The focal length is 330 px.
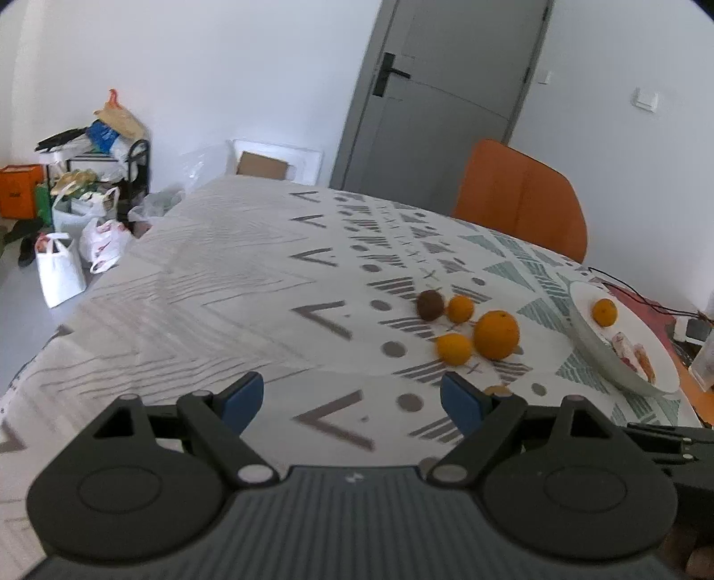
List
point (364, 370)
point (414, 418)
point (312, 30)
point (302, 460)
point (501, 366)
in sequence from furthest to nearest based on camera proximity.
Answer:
point (312, 30), point (501, 366), point (364, 370), point (414, 418), point (302, 460)

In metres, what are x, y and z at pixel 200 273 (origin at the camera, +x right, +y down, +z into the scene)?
(-0.120, -0.019, 0.240)

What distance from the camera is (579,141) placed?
1044 millimetres

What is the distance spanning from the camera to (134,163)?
1.259 m

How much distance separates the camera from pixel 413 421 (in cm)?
18.8

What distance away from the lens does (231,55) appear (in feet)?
3.862

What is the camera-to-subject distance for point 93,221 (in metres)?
1.049

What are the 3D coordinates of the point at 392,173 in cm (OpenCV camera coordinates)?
(20.0, -64.2, 162.3)

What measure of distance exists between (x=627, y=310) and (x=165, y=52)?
6.360ft

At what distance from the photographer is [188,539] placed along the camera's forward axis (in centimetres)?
3.8

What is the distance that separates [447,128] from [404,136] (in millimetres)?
238

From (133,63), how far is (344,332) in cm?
184.0

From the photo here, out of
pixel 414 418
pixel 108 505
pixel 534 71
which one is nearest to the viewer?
pixel 108 505

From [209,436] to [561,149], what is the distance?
1616mm

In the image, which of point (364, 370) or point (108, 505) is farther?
point (364, 370)

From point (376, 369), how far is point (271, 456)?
0.305 ft

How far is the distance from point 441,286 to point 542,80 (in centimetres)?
169.4

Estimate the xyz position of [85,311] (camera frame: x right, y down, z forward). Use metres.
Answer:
(-0.185, 0.009, 0.173)

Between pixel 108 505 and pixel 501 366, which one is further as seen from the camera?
pixel 501 366

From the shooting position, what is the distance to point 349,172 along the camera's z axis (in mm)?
1600

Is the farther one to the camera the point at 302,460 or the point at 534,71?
the point at 534,71

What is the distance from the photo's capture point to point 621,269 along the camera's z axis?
2.819 ft

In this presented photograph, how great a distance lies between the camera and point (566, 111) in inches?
43.36
